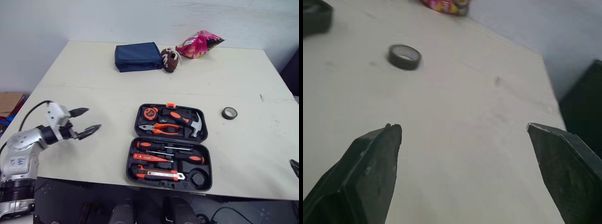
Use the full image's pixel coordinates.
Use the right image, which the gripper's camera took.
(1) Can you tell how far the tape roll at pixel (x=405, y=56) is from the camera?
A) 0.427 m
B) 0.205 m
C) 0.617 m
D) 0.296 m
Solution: D
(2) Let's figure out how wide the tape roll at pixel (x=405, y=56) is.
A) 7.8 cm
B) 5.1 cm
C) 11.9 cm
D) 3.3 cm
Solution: B
